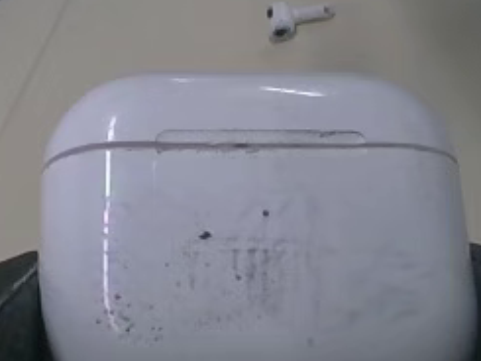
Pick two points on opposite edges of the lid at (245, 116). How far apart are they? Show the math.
Actual size ≈ 4.5 cm
Edges: (63, 119), (432, 113)
Apparent size = √((432 − 63)² + (119 − 113)²) = 369 px
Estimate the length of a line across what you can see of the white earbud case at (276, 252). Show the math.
Actual size ≈ 4.9 cm
Edges: (41, 256), (467, 250)
Apparent size = √((467 − 41)² + (256 − 250)²) = 426 px
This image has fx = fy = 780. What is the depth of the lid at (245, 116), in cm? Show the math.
Depth = focal length × actual size ÷ apparent size = 780 × 4.5 ÷ 369 = 9.5 cm
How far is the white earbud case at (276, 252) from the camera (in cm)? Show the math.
Depth = focal length × actual size ÷ apparent size = 780 × 4.9 ÷ 426 = 9.0 cm
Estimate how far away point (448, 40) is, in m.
0.278
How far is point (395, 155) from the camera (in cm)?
8.9
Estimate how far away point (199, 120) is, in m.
0.091
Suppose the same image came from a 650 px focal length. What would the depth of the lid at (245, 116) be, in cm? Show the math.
Depth = focal length × actual size ÷ apparent size = 650 × 4.5 ÷ 369 = 7.9 cm
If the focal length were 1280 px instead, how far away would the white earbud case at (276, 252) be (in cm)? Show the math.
Depth = focal length × actual size ÷ apparent size = 1280 × 4.9 ÷ 426 = 14.7 cm
